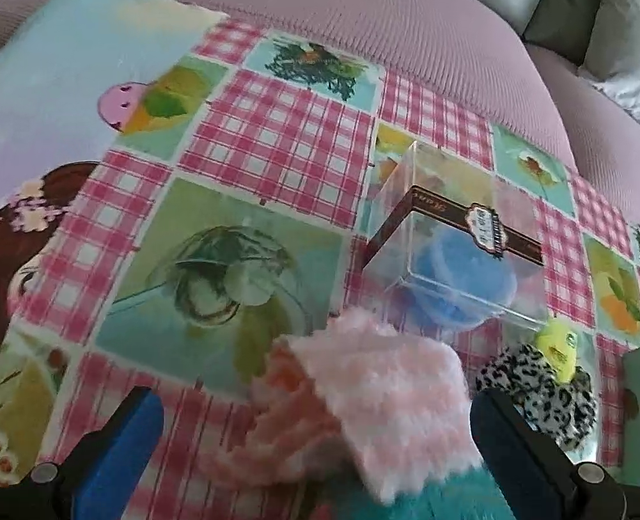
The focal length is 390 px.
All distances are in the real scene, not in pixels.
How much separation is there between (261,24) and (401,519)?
16.64 inches

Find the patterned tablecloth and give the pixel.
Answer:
[251, 149]

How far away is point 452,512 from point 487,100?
1.483 feet

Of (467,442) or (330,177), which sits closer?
(467,442)

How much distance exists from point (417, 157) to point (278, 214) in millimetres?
91

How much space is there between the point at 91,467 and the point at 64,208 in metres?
0.18

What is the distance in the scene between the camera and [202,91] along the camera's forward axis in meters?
0.27

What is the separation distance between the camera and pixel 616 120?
0.62m

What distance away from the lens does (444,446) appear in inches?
4.65

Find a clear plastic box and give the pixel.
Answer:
(451,251)

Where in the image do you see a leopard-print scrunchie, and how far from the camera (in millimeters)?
[539,391], 191 millimeters

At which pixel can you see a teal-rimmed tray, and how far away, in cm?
[635,405], 24.5 cm

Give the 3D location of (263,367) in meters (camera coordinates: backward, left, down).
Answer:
(-0.195, 0.029, 0.055)

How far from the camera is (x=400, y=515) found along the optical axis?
0.10 meters

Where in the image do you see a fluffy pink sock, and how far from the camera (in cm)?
[373, 407], 11.9 cm

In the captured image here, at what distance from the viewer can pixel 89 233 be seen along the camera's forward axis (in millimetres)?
195

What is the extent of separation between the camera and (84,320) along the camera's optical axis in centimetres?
17.4

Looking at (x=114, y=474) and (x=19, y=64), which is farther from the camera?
(x=19, y=64)

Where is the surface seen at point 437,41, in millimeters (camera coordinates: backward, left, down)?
(-454, -158, -296)

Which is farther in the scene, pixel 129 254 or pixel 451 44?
pixel 451 44

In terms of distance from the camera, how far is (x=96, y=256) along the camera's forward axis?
19.1 cm

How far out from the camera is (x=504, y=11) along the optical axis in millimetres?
728
